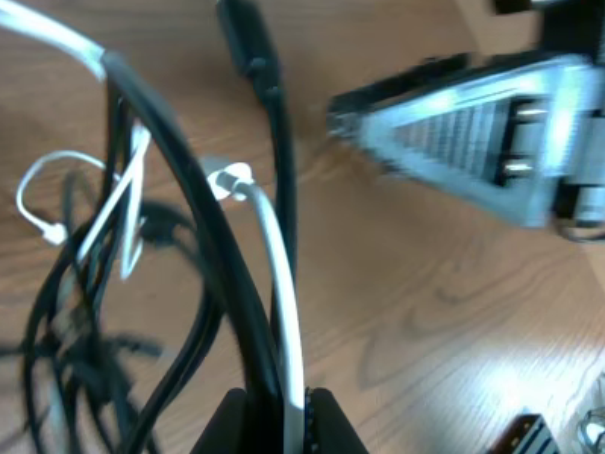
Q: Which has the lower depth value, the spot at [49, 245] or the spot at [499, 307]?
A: the spot at [49, 245]
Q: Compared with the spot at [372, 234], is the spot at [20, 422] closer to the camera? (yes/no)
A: yes
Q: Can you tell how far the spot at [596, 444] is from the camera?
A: 2063 mm
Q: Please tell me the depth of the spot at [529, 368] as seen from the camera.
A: 687 mm
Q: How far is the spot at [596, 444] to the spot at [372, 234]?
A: 2067 mm
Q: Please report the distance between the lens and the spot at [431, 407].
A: 558 mm
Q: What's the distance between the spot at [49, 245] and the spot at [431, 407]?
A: 433 mm
